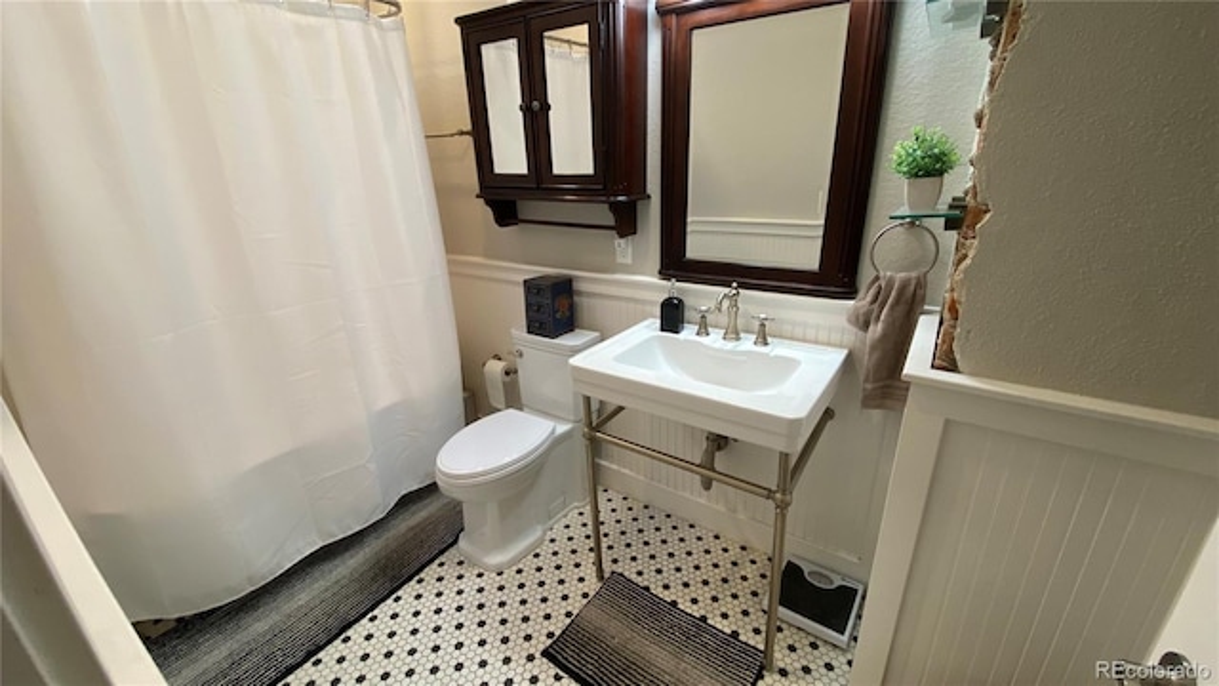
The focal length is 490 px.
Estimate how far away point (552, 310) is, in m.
1.745
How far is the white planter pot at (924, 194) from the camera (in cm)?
105.9
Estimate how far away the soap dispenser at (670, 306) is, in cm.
150.9
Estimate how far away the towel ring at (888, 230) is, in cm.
119.0
